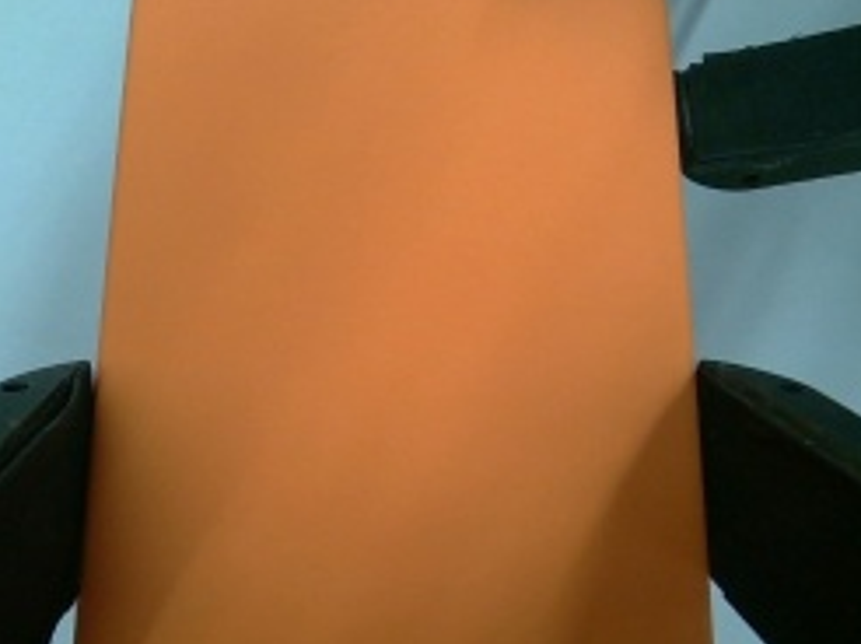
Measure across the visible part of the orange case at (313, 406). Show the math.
True size ≈ 6.8 cm
Opposite edges: (99, 406), (694, 406)
Size in pixels = 694 − 99 = 595 px
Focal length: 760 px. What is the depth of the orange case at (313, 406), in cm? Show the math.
Distance = focal length × true size ÷ size in pixels = 760 × 6.8 ÷ 595 = 8.7 cm
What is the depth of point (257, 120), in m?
0.093
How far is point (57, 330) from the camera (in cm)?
21.9
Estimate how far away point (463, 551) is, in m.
0.083
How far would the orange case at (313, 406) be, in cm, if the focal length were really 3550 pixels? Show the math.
Distance = focal length × true size ÷ size in pixels = 3550 × 6.8 ÷ 595 = 40.6 cm
